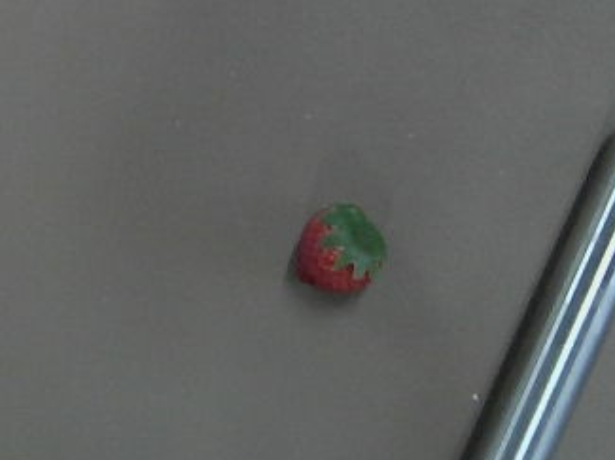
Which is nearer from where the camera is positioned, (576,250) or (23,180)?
(576,250)

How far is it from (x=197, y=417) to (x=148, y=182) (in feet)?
0.31

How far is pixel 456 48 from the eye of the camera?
32.4cm

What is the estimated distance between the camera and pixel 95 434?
359 mm

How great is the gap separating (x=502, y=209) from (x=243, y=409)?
0.416 ft

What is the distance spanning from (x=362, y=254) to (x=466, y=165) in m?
0.06

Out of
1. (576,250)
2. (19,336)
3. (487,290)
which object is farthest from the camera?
(19,336)

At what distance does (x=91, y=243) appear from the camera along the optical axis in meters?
0.35

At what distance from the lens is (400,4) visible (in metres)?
0.33

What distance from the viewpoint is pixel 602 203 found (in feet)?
1.01

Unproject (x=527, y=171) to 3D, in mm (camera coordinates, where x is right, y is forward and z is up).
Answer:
(81, 326, 22)

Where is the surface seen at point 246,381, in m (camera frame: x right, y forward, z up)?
(-0.024, 0.349, -0.059)

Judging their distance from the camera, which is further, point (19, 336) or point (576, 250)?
point (19, 336)

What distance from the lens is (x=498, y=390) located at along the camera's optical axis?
33.7 centimetres

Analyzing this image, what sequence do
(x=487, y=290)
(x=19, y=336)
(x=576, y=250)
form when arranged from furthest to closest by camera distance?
(x=19, y=336), (x=487, y=290), (x=576, y=250)

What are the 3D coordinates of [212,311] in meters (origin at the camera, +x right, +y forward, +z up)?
(-0.037, 0.347, -0.032)

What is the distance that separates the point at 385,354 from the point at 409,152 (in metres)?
0.08

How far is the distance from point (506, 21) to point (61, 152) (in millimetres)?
181

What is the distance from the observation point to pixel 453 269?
1.094 ft

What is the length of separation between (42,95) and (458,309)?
0.18 m

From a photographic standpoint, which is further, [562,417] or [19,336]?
[19,336]

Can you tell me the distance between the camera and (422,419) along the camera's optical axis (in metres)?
0.34

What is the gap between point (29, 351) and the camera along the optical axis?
1.177ft
